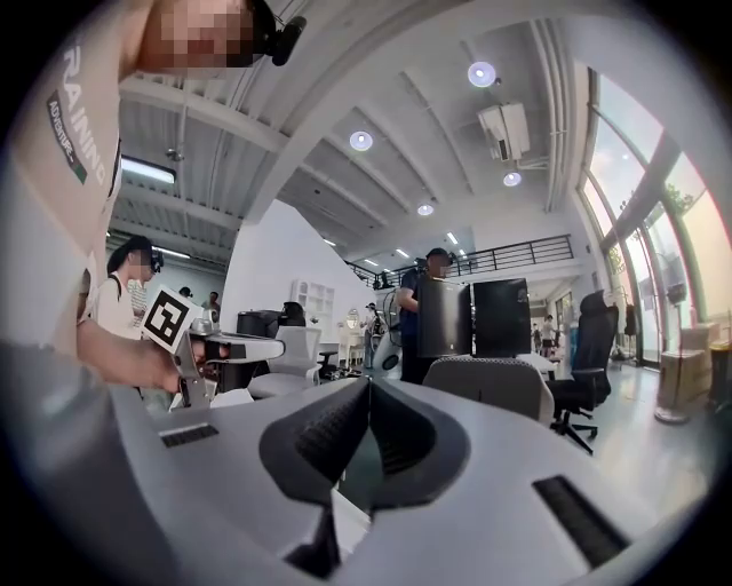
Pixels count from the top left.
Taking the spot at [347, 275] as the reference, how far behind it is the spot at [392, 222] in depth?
2.65 m
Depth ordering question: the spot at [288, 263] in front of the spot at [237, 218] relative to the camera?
No
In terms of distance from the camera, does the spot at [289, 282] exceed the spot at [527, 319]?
Yes
